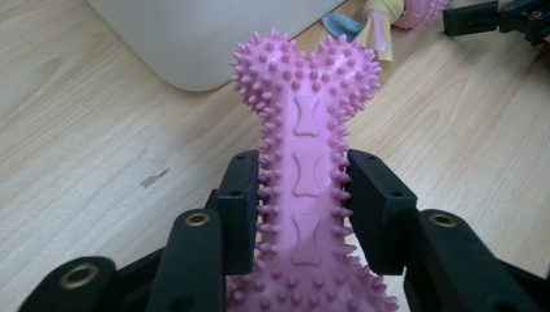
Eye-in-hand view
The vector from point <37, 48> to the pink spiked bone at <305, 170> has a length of 225 millimetres.
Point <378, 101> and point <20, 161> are 253 millimetres apart.
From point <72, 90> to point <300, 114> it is 178 millimetres.
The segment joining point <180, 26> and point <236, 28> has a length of 35 millimetres.
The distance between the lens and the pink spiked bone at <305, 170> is 92 millimetres.
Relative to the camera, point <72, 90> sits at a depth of 193 millimetres.
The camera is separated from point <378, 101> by 228 millimetres.
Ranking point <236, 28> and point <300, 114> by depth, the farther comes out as point <236, 28>.
